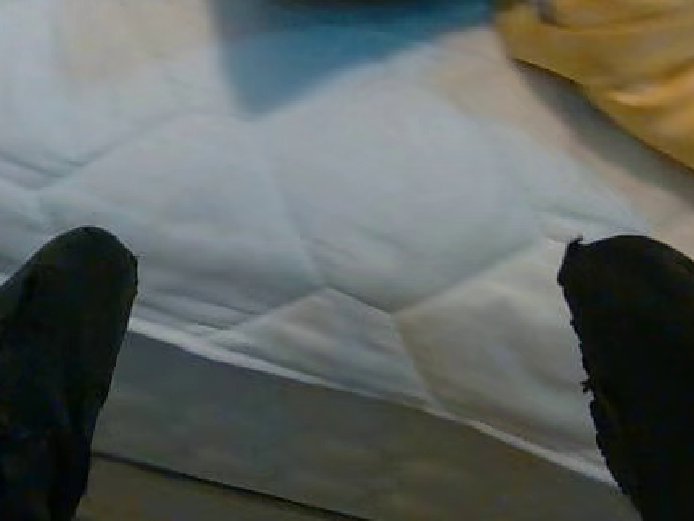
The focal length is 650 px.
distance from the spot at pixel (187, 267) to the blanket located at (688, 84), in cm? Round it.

24 centimeters

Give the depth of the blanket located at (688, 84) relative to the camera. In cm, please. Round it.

29 centimeters

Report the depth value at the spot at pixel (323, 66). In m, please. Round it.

0.34 meters

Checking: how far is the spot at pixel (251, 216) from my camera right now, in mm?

309 millimeters

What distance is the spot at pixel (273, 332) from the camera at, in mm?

310 millimeters

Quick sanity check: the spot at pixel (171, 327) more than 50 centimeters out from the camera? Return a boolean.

false

